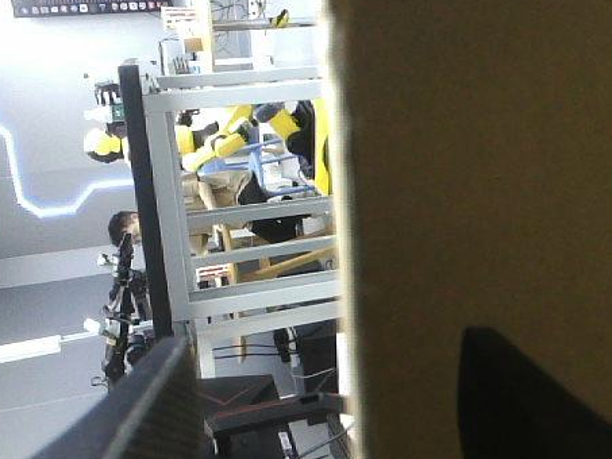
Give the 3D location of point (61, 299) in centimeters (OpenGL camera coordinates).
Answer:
(-168.9, -47.9, -470.6)

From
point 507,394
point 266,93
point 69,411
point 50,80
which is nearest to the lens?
point 507,394

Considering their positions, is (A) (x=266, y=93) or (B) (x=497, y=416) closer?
(B) (x=497, y=416)

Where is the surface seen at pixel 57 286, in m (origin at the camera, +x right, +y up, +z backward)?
(-1.765, -0.406, -4.833)

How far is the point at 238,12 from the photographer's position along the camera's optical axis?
4.315 metres

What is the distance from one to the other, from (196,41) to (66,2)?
4.917 ft

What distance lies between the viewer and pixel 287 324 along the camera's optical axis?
1908mm

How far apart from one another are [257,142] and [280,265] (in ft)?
3.430

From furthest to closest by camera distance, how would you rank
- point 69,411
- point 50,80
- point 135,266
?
point 50,80
point 69,411
point 135,266

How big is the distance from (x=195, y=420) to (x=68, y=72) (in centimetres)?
500.3

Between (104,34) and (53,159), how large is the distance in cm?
97.3

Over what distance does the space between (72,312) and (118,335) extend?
9.666ft

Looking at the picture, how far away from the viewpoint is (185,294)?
1722 millimetres

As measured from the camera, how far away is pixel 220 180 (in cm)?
347.7

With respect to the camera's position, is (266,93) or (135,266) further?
(135,266)

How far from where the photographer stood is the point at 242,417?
57.01 inches

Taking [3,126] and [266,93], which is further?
[3,126]

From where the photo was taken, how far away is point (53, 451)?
0.082 metres

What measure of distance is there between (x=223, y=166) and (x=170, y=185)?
1864 mm

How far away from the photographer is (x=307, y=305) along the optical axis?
1.918 meters

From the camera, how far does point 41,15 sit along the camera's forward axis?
14.970 feet

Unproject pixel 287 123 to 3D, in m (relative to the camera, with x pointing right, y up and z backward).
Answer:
(-0.088, 0.496, -3.099)

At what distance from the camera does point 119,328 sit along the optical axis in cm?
186.3
